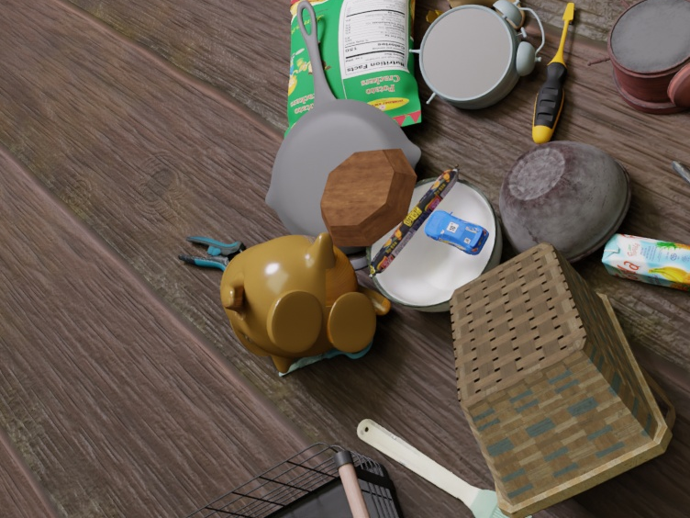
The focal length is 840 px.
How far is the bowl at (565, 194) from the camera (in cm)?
87.8
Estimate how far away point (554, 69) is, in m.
0.97
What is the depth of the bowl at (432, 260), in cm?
93.0
